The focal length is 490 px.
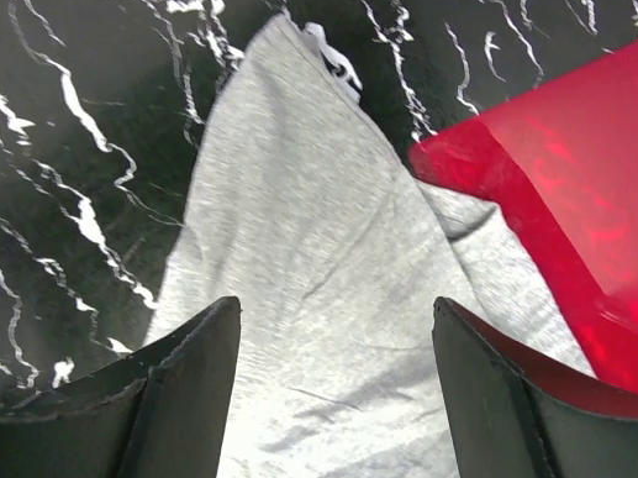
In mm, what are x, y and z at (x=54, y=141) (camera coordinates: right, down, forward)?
(-157, -58, 293)

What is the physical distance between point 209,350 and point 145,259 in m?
0.20

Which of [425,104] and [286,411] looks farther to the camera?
[286,411]

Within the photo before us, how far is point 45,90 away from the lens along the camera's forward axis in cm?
28.9

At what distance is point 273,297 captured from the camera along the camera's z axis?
0.30 meters

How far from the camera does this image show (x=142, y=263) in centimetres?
30.3

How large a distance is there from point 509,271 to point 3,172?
312 mm

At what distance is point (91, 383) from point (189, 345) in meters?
0.02

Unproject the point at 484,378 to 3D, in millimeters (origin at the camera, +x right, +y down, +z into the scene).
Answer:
(34, 29, 98)

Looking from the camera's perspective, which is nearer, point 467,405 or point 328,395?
point 467,405

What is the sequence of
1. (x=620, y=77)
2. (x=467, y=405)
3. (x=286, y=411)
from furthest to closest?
(x=286, y=411) → (x=620, y=77) → (x=467, y=405)

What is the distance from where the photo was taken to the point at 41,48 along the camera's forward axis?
0.28m

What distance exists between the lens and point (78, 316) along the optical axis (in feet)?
1.02

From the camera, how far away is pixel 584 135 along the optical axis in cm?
27.6

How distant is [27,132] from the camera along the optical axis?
0.29 meters

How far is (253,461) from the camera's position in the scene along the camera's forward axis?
1.058 feet

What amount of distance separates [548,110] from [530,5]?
5.9 cm

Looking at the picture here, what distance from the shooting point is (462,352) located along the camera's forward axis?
0.377 feet

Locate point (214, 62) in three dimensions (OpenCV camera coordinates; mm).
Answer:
(-60, -101, 281)

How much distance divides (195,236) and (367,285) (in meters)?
0.11

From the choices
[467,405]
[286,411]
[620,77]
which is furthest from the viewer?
[286,411]

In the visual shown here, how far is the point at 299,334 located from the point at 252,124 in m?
0.13

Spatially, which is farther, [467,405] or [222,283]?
[222,283]
